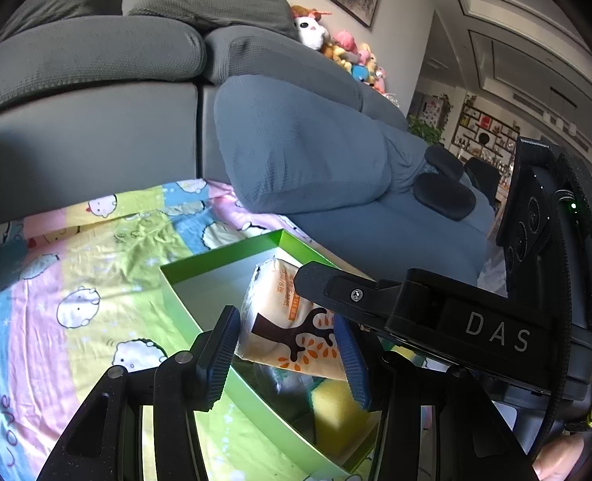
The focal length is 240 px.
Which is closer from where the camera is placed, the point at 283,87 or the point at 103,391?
the point at 103,391

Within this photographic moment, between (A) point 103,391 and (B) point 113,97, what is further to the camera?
(B) point 113,97

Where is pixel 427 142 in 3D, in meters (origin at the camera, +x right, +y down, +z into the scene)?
(1.036, -0.779, 1.590)

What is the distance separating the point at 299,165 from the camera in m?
0.524

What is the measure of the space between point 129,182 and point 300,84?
22.02 inches

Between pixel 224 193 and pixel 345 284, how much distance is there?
23.01 inches

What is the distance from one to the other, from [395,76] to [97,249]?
1.887 metres

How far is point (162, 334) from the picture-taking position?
9.23 inches

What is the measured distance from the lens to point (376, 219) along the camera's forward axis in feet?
2.381

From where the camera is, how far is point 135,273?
299 mm

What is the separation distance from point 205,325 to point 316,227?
0.371 metres

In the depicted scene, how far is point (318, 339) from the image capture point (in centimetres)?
11.2

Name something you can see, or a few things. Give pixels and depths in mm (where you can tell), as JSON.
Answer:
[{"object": "grey sofa", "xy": [93, 129]}, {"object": "tissue pack", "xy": [290, 329], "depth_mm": 107}, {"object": "pastel cartoon sheet", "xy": [74, 294]}, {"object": "open green box", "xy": [220, 255], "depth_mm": 289}, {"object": "blue-grey cushion", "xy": [301, 153], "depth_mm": 525}]

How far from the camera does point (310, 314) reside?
0.114 metres

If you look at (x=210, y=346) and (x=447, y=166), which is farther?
(x=447, y=166)

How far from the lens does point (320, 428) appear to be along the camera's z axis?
15.3cm

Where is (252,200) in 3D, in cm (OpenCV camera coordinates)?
(-9.2, -8.5, 50.2)

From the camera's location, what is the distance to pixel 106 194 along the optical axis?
40.1 centimetres
